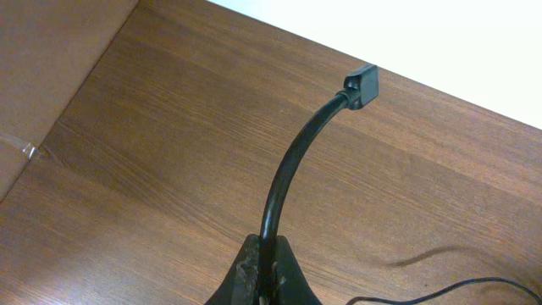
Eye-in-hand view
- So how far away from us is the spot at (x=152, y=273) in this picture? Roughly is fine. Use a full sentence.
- The distance between the lens and the spot at (x=152, y=273) is 17 in.
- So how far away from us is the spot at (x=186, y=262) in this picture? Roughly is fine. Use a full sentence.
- The distance between the lens and the spot at (x=186, y=262) is 18 in.
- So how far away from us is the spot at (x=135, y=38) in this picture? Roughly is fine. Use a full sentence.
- The distance between the lens and the spot at (x=135, y=38) is 22 in.
